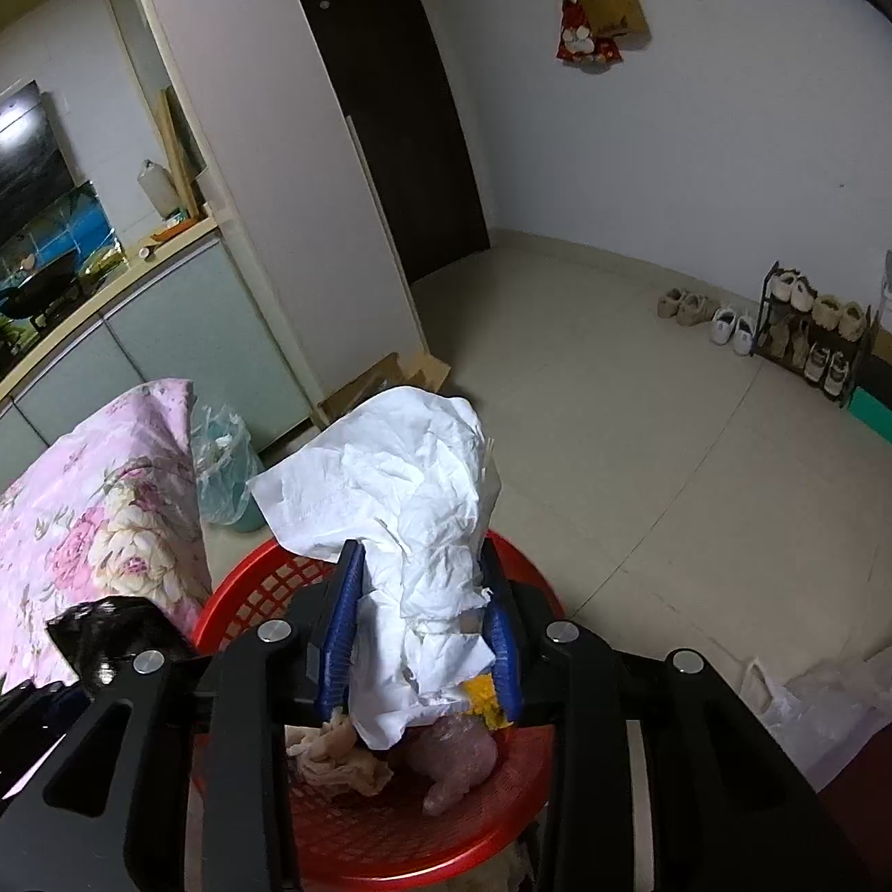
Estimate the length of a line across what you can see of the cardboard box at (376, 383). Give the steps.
Real size ≈ 31.5 cm
Edges: (326, 398), (446, 364)
Size in the image = √((446 - 326)² + (398 - 364)²) = 125 px
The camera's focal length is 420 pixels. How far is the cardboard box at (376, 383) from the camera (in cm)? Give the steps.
Depth = focal length × real size / size in the image = 420 × 31.5 / 125 = 105.8 cm
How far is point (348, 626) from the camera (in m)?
0.084
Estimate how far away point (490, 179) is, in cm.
182.4
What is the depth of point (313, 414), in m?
1.347
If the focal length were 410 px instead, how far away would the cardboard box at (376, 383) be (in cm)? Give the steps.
Depth = focal length × real size / size in the image = 410 × 31.5 / 125 = 103.3 cm
